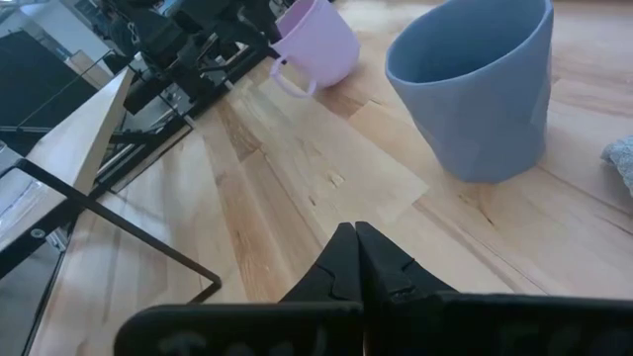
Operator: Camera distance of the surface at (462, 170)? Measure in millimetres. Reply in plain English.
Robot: The z-distance from the camera to the surface at (462, 170) is 223 mm.
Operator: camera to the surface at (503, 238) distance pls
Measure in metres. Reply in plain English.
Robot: The range from the camera to the surface at (503, 238) is 0.193 m.
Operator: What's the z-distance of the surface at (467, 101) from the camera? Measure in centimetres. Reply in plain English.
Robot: The surface at (467, 101) lies at roughly 16.7 cm from the camera.
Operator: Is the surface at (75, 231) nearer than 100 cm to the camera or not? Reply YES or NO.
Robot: YES
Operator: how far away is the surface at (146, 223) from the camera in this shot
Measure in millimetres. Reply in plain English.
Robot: From the viewpoint of this photo, the surface at (146, 223) is 467 mm away.
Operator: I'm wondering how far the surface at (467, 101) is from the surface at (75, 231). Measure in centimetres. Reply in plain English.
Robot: Between the surface at (75, 231) and the surface at (467, 101), the distance is 70.8 cm.
